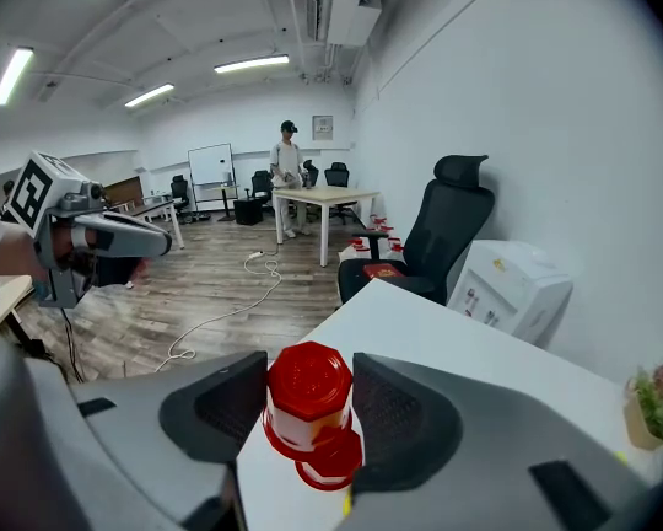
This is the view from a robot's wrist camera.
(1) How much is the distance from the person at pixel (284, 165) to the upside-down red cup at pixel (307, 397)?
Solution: 272.8 cm
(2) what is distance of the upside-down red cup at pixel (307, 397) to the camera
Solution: 8.8 cm
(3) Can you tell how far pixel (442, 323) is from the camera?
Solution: 35.6 cm
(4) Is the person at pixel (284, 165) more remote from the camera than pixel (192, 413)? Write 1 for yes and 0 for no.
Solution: 1
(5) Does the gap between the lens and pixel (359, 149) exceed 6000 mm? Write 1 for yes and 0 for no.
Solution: 0
